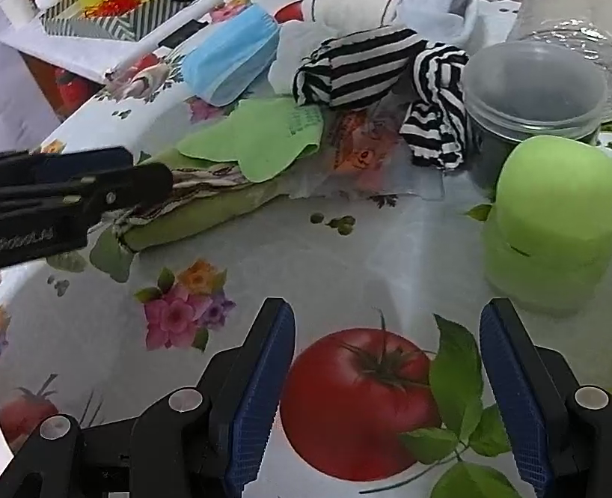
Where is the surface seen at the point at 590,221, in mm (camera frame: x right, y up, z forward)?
(95, 7, 134)

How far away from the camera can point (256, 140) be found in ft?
0.79

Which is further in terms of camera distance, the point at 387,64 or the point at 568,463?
the point at 387,64

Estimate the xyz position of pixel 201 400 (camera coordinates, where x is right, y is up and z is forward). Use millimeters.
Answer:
(-21, -29, 84)

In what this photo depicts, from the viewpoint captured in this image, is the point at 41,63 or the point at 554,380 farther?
the point at 41,63

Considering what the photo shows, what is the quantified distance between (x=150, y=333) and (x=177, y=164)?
9.4 cm

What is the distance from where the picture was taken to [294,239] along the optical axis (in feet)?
0.79

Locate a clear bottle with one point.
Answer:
(589,22)

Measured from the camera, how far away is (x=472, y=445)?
159 millimetres

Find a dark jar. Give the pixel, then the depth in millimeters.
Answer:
(536, 95), 176 millimeters

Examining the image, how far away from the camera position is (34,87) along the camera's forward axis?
977mm

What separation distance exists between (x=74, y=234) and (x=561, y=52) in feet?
0.77

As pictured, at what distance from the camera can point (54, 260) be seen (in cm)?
28.7

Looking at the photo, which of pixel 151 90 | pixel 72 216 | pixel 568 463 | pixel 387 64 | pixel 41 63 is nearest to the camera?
pixel 568 463

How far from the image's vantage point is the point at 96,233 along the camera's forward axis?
0.29 m

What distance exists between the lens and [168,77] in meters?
0.39

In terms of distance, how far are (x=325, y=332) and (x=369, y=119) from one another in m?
0.12

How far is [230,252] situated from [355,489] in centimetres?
13.8

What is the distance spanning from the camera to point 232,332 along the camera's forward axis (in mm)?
219

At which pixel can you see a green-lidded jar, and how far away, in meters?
(551, 216), 0.140 meters
